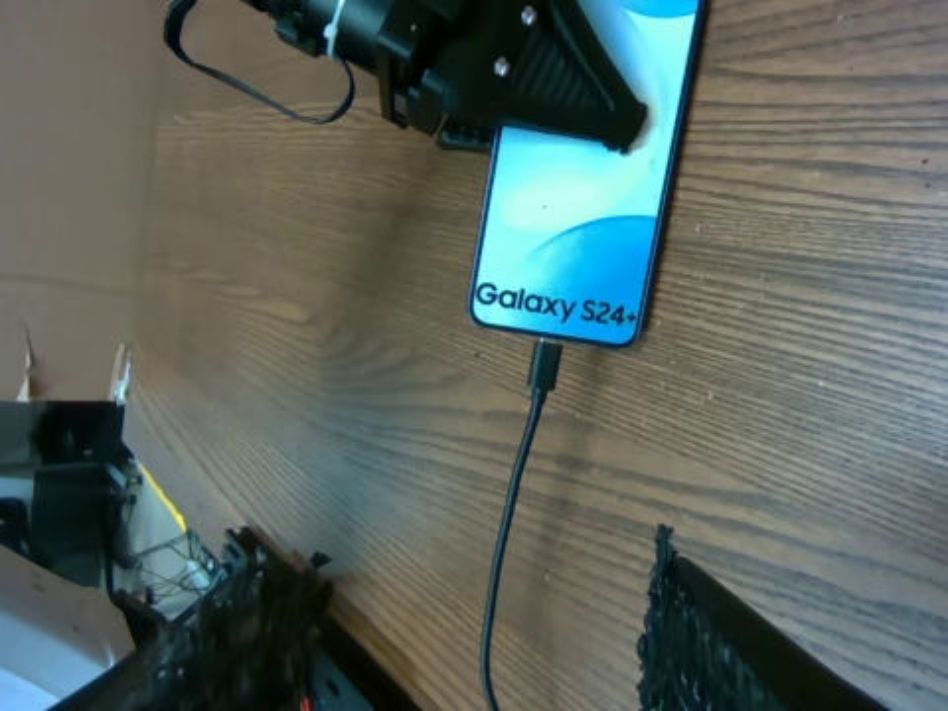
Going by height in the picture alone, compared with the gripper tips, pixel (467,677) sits lower.
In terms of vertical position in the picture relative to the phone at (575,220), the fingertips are further down.
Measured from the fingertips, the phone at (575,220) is 22 centimetres away.
